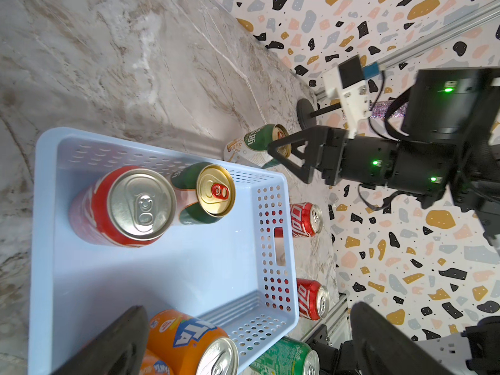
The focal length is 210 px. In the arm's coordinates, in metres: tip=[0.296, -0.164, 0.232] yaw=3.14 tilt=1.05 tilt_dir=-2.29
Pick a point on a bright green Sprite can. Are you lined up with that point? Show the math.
Bright green Sprite can: pixel (290, 358)
Where the gripper would land if it went straight down: (103, 278)
Gap right in the picture ≈ 0.245 m
Gap up in the picture ≈ -0.126 m
Picture right, in the arm's axes = (cos(yaw), sin(yaw)) = (cos(3.14), sin(3.14)) = (-1.000, 0.002)
Picture up, in the arm's axes = (-sin(yaw), cos(yaw)) = (-0.002, -1.000)
Move = gap right × picture right + gap up × picture up = 0.245 × (-1.000, 0.002) + (-0.126) × (-0.002, -1.000) = (-0.245, 0.126) m
New position = tip + move = (0.296, -0.164) + (-0.245, 0.126) = (0.051, -0.038) m
Length of the move = √((-0.245)² + 0.126²) = 0.276 m
Lined up (within 0.02 m)? 0.276 ≥ 0.02, so no
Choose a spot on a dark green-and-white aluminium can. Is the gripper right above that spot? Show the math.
Dark green-and-white aluminium can: pixel (244, 151)
Where the gripper would land if it went straight down: (103, 278)
Gap right in the picture ≈ 0.158 m
Gap up in the picture ≈ 0.175 m
Picture right, in the arm's axes = (cos(yaw), sin(yaw)) = (cos(3.14), sin(3.14)) = (-1.000, 0.002)
Picture up, in the arm's axes = (-sin(yaw), cos(yaw)) = (-0.002, -1.000)
Move = gap right × picture right + gap up × picture up = 0.158 × (-1.000, 0.002) + 0.175 × (-0.002, -1.000) = (-0.158, -0.175) m
New position = tip + move = (0.296, -0.164) + (-0.158, -0.175) = (0.138, -0.339) m
Length of the move = √((-0.158)² + (-0.175)²) = 0.236 m
Lined up (within 0.02 m)? 0.236 ≥ 0.02, so no
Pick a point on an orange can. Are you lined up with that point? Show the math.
Orange can: pixel (194, 347)
Where the gripper would land if it went straight down: (103, 278)
Gap right in the picture ≈ 0.054 m
Gap up in the picture ≈ -0.054 m
Picture right, in the arm's axes = (cos(yaw), sin(yaw)) = (cos(3.14), sin(3.14)) = (-1.000, 0.002)
Picture up, in the arm's axes = (-sin(yaw), cos(yaw)) = (-0.002, -1.000)
Move = gap right × picture right + gap up × picture up = 0.054 × (-1.000, 0.002) + (-0.054) × (-0.002, -1.000) = (-0.054, 0.054) m
New position = tip + move = (0.296, -0.164) + (-0.054, 0.054) = (0.242, -0.110) m
Length of the move = √((-0.054)² + 0.054²) = 0.076 m
Lined up (within 0.02 m)? 0.076 ≥ 0.02, so no
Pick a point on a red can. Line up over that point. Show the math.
Red can: pixel (313, 294)
Where the gripper would land if it went straight down: (103, 278)
Gap right in the picture ≈ 0.302 m
Gap up in the picture ≈ -0.045 m
Picture right, in the arm's axes = (cos(yaw), sin(yaw)) = (cos(3.14), sin(3.14)) = (-1.000, 0.002)
Picture up, in the arm's axes = (-sin(yaw), cos(yaw)) = (-0.002, -1.000)
Move = gap right × picture right + gap up × picture up = 0.302 × (-1.000, 0.002) + (-0.045) × (-0.002, -1.000) = (-0.302, 0.046) m
New position = tip + move = (0.296, -0.164) + (-0.302, 0.046) = (-0.006, -0.118) m
Length of the move = √((-0.302)² + 0.046²) = 0.305 m
Lined up before moving (within 0.02 m)? 0.305 ≥ 0.02, so no
